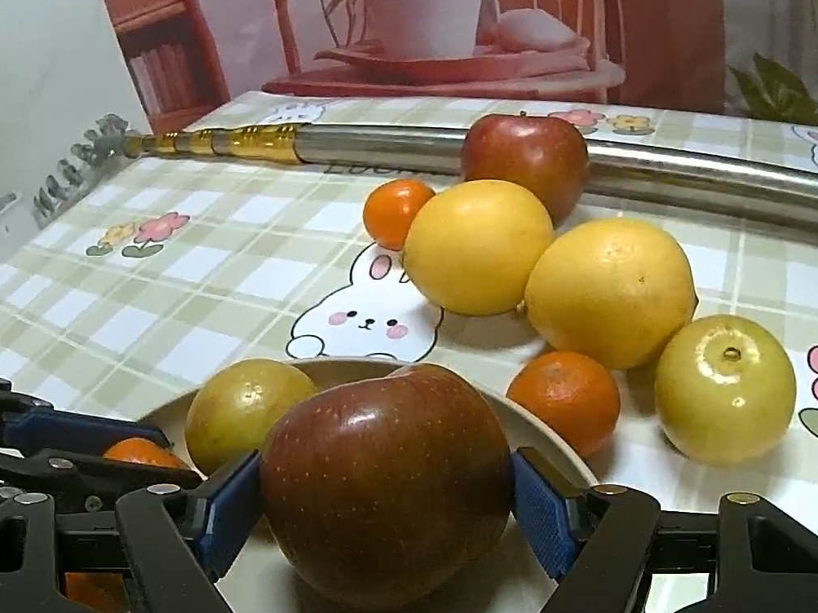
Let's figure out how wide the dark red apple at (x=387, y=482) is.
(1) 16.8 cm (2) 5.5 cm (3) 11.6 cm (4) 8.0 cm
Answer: 2
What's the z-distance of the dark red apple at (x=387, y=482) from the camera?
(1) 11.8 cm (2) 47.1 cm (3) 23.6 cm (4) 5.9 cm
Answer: 1
